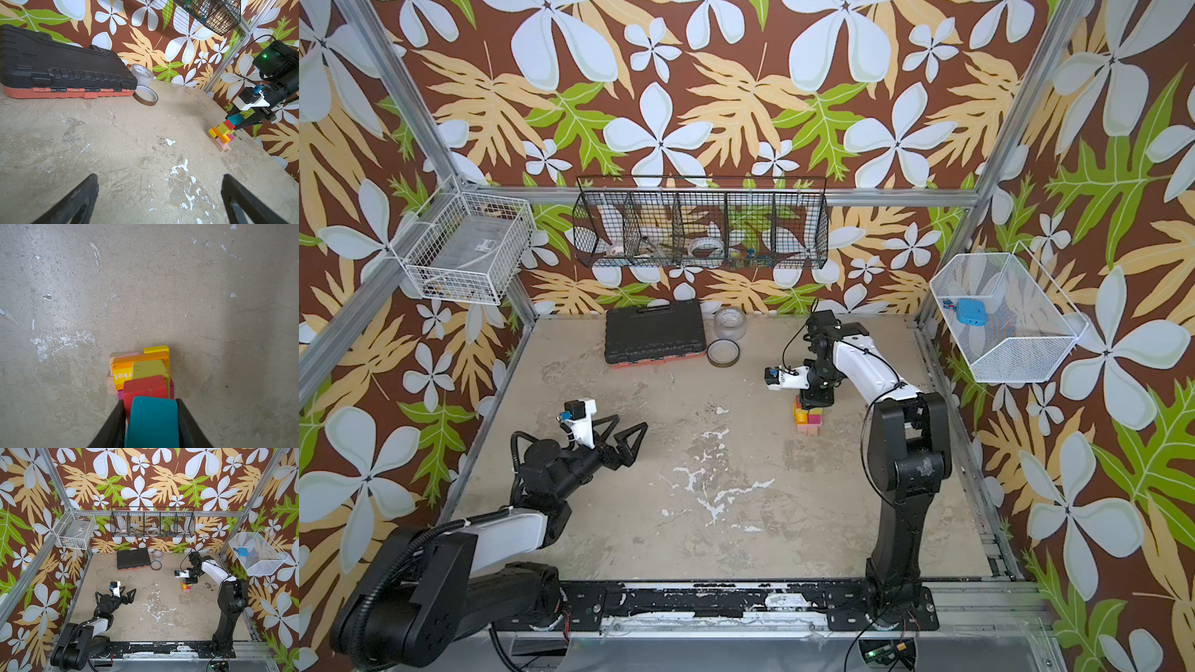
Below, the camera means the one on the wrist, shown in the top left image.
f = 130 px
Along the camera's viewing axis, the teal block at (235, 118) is 37.0cm out.
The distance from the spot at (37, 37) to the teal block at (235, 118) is 56.3cm.
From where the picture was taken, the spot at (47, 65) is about 26.1cm away.
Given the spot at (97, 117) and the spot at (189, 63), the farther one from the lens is the spot at (189, 63).
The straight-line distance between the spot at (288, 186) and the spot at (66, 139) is 71.3cm.
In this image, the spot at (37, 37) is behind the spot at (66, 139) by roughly 8.2cm.
